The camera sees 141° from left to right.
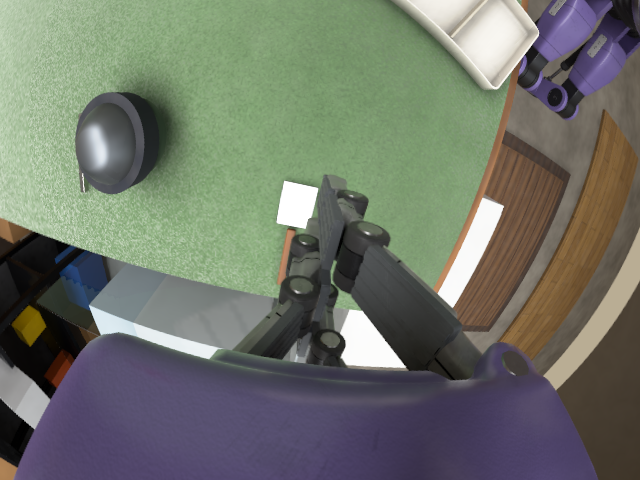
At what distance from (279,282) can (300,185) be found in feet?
0.49

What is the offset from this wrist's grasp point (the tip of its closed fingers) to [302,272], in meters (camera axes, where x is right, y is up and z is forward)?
(-0.006, -0.011, -0.041)

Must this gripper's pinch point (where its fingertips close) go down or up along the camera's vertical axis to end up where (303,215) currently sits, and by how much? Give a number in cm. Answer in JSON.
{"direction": "up", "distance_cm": 3.4}

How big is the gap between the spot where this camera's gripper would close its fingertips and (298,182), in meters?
0.19

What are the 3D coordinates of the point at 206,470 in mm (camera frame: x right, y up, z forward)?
(-11, -22, 16)

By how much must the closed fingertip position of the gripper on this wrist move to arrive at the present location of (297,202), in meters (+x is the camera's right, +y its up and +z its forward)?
(-0.028, 0.050, 0.181)

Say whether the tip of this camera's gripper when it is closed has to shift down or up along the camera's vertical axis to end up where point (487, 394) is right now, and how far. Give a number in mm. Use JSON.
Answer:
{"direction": "down", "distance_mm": 22}

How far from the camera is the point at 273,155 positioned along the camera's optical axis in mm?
303

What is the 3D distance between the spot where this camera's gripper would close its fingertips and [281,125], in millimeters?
202

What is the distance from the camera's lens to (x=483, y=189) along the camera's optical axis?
325mm

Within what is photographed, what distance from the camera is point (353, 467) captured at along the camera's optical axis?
0.02 meters

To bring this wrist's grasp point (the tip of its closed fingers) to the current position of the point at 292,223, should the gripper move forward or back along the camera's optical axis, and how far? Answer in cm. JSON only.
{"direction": "forward", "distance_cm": 19.5}

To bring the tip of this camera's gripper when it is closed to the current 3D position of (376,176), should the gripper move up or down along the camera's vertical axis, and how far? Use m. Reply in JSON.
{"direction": "up", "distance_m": 0.083}

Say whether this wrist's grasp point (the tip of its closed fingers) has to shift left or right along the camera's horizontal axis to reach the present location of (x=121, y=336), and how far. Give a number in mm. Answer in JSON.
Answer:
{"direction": "left", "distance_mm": 27}

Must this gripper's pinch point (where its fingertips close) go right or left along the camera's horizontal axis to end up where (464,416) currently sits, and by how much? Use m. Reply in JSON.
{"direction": "right", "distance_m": 0.021}

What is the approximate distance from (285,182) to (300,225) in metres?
0.06

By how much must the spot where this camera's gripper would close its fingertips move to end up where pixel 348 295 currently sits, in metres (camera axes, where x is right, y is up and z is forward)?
(0.046, -0.085, 0.256)

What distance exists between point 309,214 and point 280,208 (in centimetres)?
3.8

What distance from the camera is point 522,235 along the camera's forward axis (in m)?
1.19

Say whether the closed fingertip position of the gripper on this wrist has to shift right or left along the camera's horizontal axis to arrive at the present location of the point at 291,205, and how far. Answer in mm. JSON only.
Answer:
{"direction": "left", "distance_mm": 35}
